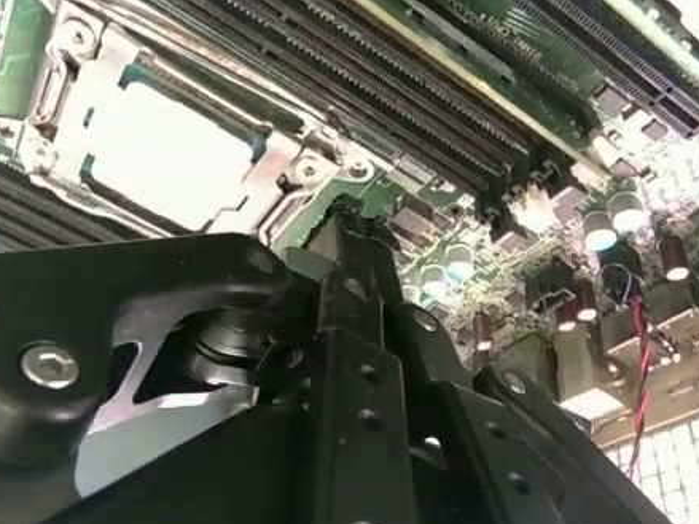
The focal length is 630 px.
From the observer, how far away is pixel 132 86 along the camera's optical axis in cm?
16.3

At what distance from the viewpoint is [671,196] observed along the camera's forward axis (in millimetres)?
178

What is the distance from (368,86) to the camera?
0.162 m

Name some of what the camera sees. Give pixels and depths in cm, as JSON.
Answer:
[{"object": "small square tan-silver cpu", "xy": [166, 153], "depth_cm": 17.8}]

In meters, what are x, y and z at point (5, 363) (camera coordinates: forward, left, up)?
(0.065, 0.037, -0.011)

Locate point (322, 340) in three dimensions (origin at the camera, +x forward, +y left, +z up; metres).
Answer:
(0.096, 0.004, -0.012)

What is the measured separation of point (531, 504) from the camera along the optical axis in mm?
78

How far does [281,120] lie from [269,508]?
123mm

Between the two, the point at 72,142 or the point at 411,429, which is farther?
the point at 72,142

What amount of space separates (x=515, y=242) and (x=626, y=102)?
0.142ft

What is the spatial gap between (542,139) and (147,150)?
107 mm

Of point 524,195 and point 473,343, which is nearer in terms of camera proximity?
point 524,195

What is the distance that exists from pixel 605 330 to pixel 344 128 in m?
0.110

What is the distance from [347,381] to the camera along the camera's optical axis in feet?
0.283

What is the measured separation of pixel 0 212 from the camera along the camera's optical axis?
0.211m

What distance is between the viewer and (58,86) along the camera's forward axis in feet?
0.552

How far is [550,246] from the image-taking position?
7.75 inches
